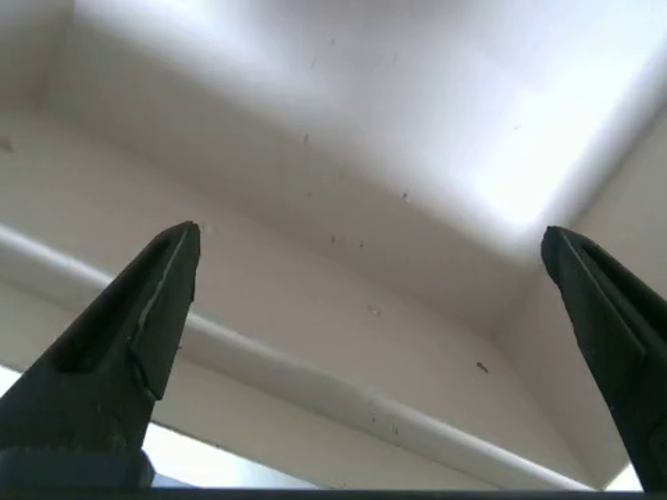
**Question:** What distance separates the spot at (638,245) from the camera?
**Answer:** 22.6 cm.

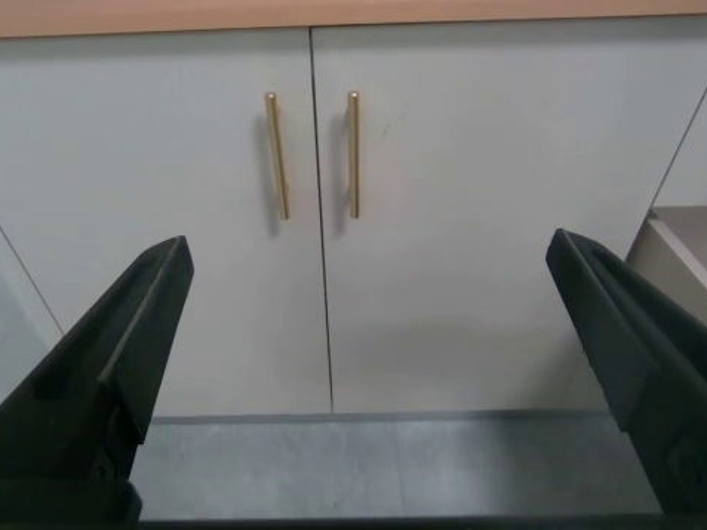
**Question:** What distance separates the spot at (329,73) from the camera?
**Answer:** 45.4 cm.

